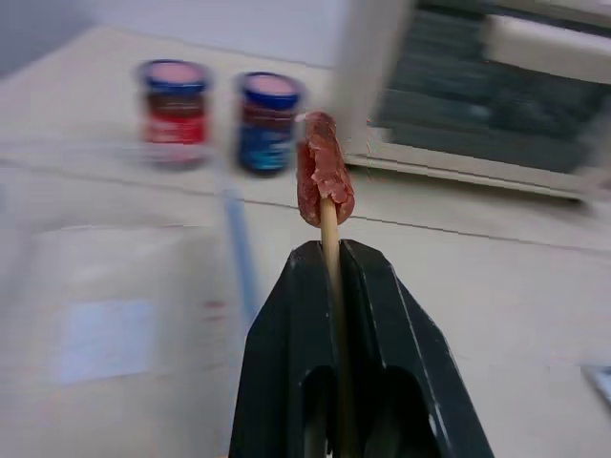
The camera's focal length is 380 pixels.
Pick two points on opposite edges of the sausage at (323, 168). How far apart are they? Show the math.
Physical span ≈ 1.7 cm
Edge pixels: (297, 173), (344, 164)
Span in pixels = √((344 − 297)² + (173 − 164)²) = 48 px
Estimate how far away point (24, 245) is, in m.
0.239
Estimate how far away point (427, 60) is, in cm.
29.6
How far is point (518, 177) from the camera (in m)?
0.352
